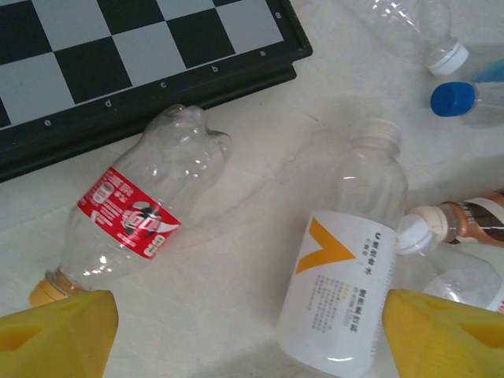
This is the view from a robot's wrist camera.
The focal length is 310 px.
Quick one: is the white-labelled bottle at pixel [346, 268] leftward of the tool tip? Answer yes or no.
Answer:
No
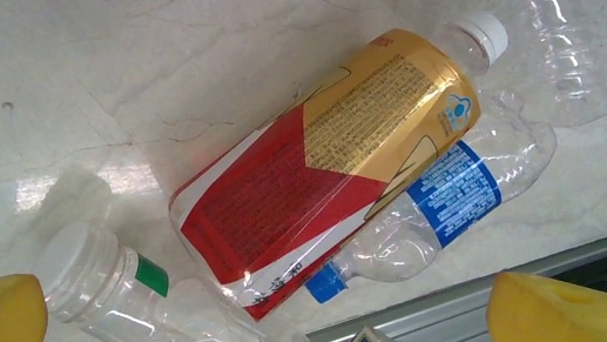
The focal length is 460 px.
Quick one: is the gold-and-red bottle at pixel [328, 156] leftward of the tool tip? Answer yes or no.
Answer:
No
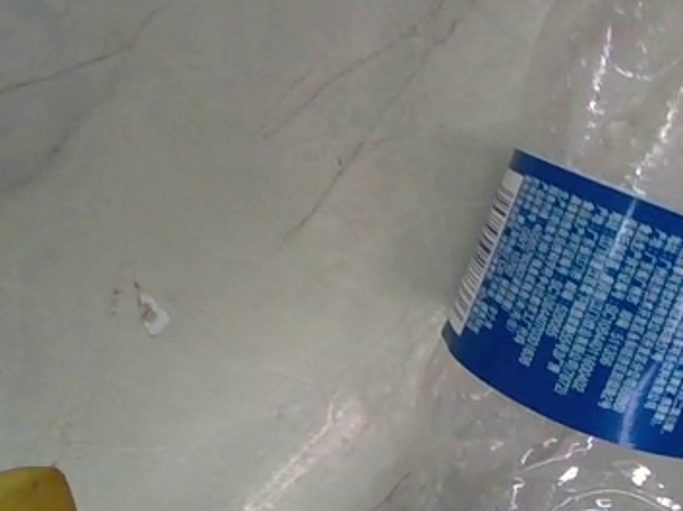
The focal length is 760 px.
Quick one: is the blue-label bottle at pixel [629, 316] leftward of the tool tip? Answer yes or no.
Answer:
No
